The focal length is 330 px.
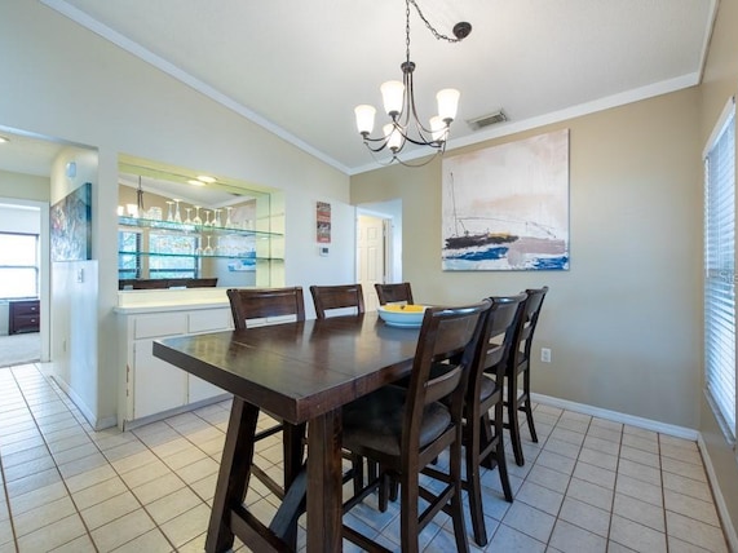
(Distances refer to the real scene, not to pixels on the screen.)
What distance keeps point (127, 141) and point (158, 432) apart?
7.07ft

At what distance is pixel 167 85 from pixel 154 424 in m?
2.67

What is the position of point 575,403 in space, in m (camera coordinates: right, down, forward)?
(1.67, 1.03, 2.63)

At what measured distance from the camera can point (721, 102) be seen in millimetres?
1581

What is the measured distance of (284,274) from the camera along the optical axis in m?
3.66

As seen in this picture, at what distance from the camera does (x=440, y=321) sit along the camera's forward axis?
38.2 inches

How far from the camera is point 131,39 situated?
253 cm

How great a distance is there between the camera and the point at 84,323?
278cm

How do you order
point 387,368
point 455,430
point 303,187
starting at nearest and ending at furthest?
point 387,368 < point 455,430 < point 303,187

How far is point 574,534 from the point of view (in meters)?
1.41

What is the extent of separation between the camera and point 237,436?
1.36 meters

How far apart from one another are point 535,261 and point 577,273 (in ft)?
1.05

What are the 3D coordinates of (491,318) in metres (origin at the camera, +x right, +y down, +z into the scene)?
(0.47, 0.16, 1.26)

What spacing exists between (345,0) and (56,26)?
1969mm

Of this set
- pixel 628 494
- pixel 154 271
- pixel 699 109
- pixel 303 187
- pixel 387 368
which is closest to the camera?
pixel 387 368

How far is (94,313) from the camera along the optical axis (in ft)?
8.40

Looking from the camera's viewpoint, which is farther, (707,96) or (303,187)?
(303,187)

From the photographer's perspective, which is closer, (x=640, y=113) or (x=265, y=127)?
(x=640, y=113)

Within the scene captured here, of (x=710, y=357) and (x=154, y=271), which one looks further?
(x=154, y=271)

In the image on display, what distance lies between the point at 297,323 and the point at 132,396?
5.06 feet

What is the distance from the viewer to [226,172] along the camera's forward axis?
318cm

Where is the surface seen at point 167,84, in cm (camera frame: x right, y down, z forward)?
(-163, -156, 277)

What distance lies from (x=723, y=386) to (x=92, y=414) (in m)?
3.99
